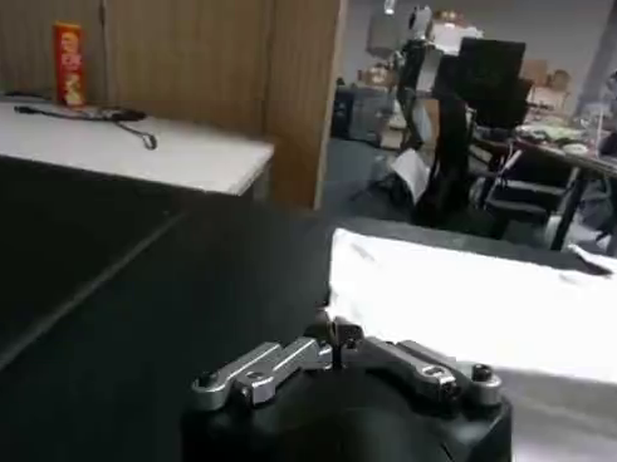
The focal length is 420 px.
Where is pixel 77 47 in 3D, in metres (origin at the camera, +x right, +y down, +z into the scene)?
(-0.632, -0.503, 1.132)

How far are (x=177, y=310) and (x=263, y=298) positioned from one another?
0.076 metres

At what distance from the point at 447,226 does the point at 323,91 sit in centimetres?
87.3

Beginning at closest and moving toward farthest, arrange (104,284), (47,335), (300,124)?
(47,335)
(104,284)
(300,124)

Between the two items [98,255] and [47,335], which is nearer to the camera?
[47,335]

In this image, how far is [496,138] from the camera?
2.304 m

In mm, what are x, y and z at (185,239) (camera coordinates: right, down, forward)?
(-139, 9, 470)

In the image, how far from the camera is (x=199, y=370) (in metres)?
0.283

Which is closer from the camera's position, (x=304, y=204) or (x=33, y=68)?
(x=304, y=204)

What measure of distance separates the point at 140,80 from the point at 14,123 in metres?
0.496

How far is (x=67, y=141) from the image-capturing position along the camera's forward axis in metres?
0.826

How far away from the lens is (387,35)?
19.137 feet

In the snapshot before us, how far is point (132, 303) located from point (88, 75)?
4.070ft

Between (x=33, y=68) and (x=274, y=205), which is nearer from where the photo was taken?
(x=274, y=205)

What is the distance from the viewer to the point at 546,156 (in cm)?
192.0

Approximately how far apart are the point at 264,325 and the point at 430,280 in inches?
7.44

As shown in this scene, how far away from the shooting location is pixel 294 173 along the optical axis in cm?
116.2

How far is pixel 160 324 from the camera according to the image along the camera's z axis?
1.061 ft

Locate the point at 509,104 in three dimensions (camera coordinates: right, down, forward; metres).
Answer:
(1.081, -0.678, 2.208)

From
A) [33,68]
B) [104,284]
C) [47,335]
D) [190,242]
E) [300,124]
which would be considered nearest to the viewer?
[47,335]

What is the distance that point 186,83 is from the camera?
52.23 inches

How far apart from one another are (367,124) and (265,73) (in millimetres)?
4803

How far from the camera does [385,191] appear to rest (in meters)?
3.887
